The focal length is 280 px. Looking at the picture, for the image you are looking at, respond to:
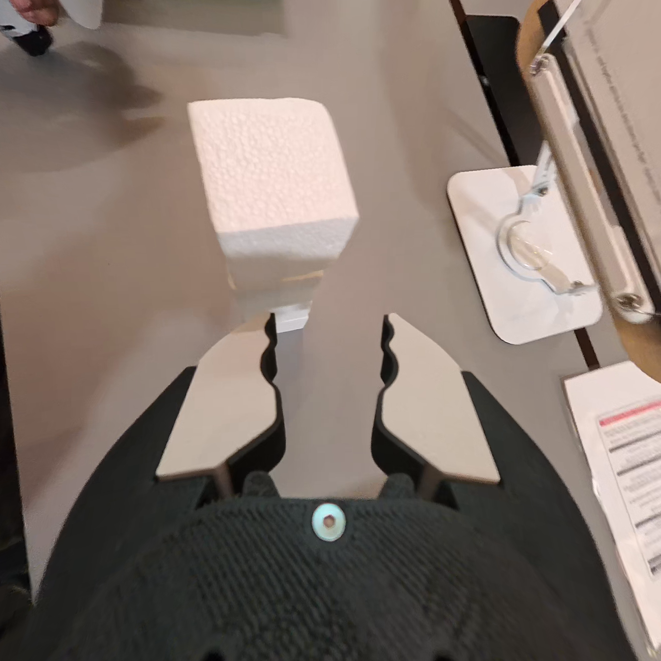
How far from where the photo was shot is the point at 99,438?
23.5cm

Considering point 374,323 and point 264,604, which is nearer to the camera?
point 264,604

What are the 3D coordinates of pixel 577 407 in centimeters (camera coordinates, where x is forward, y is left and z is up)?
(32.6, -29.0, -9.0)

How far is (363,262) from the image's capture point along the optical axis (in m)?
0.312

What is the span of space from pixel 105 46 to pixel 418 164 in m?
0.369

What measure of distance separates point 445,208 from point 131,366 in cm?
38.4

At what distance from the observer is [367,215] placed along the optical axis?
323 mm

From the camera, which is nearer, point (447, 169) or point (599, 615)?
point (599, 615)

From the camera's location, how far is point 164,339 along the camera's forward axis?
10.20 inches

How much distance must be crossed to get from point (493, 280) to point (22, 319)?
47.6 centimetres

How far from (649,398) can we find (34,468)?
25.71 inches

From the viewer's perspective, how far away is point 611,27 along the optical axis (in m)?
0.186

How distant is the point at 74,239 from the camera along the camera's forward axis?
259mm

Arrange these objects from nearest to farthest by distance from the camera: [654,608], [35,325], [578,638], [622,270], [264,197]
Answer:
[578,638] < [264,197] < [622,270] < [35,325] < [654,608]

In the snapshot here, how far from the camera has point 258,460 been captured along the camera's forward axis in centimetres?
7.0

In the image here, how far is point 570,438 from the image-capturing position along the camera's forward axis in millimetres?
321

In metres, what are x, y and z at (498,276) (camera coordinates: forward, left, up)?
(0.338, -0.204, 0.066)

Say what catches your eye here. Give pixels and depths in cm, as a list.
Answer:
- foam block [268,186]: 9.0 cm
- printed sheet [622,465]: 32.5 cm
- document stand [518,257]: 33.7 cm
